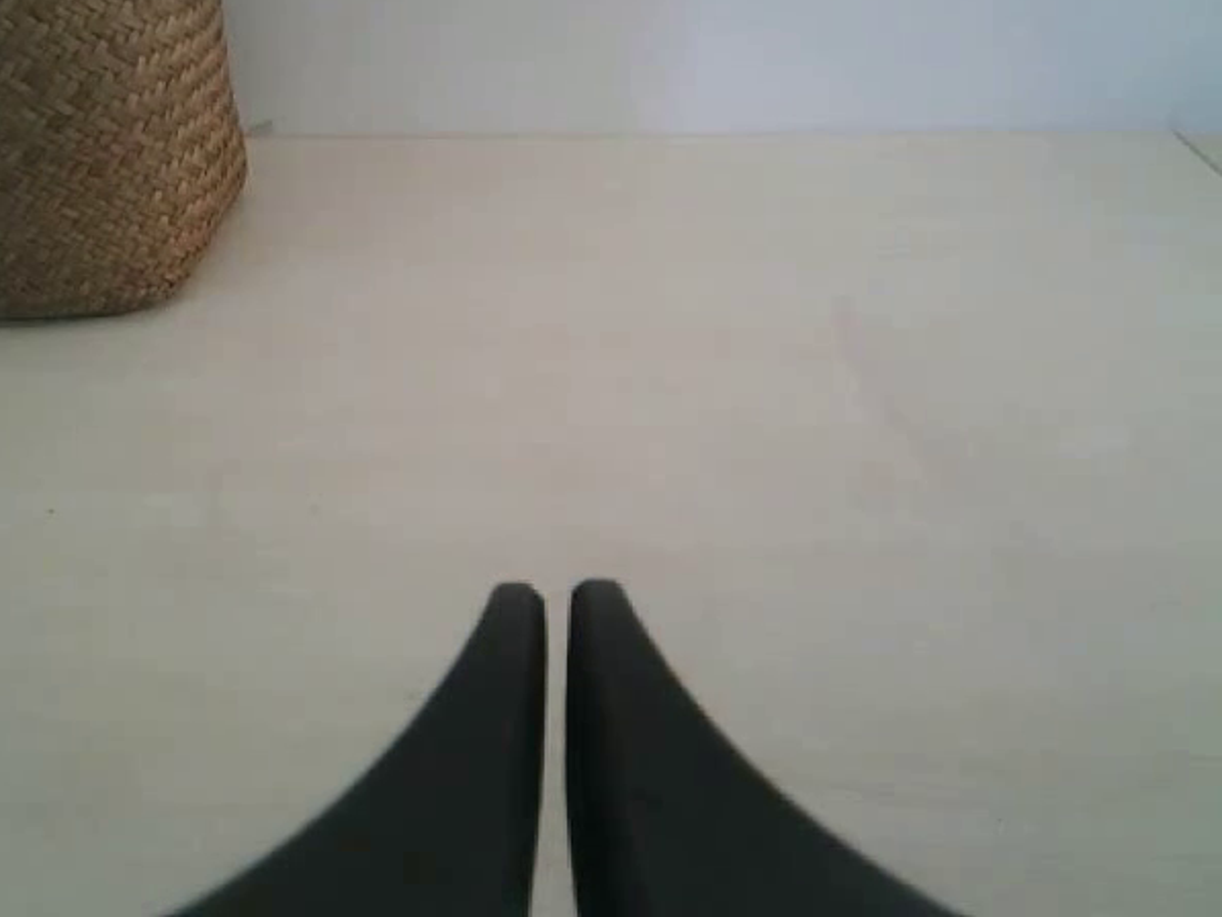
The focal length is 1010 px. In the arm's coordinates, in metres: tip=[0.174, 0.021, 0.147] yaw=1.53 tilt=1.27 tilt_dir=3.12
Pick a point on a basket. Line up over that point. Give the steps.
Basket: pixel (66, 119)
Where the gripper would land: below the image
Error right in the image ≈ -0.212 m
Error up in the image ≈ 0.335 m
Image right, in the arm's axes = (cos(yaw), sin(yaw)) = (cos(1.53), sin(1.53)) = (0.041, 0.999)
Image up, in the arm's axes = (-sin(yaw), cos(yaw)) = (-0.999, 0.041)
Move = error right * image right + error up * image up = -0.212 * (0.041, 0.999) + 0.335 * (-0.999, 0.041) = (-0.343, -0.198) m
Goal = tip + move = (0.174, 0.021) + (-0.343, -0.198) = (-0.169, -0.177) m
Distance to move = sqrt((-0.343)^2 + (-0.198)^2) = 0.396 m
Lined up before moving (within 0.02 m)? 0.396 >= 0.02, so no
